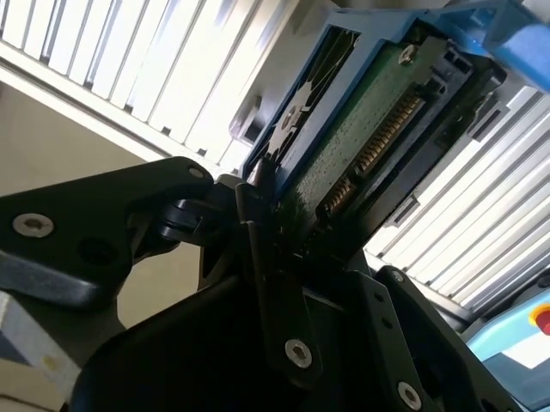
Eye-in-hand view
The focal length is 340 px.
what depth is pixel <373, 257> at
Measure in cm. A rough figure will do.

41

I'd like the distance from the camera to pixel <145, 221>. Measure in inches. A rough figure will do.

4

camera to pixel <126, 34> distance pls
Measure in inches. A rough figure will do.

12

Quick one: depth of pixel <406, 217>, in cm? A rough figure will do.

37

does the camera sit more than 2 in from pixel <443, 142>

yes

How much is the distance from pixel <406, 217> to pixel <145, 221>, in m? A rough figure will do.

0.33

